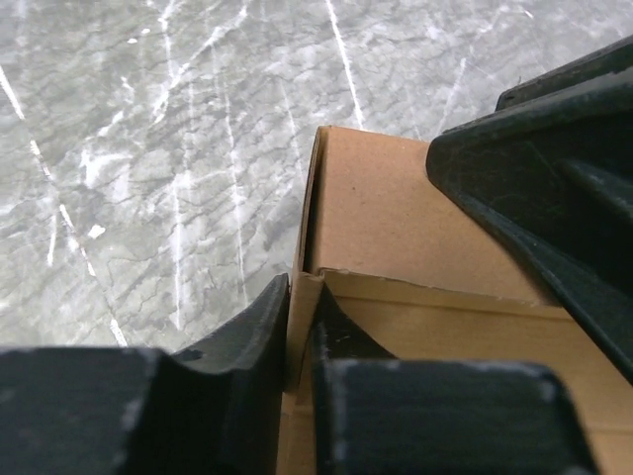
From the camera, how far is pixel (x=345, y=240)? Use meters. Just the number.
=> 0.084
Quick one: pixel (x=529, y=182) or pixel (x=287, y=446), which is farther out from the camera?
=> pixel (x=287, y=446)
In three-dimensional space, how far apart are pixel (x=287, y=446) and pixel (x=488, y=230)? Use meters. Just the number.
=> 0.085
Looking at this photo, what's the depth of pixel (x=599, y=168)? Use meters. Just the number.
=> 0.064
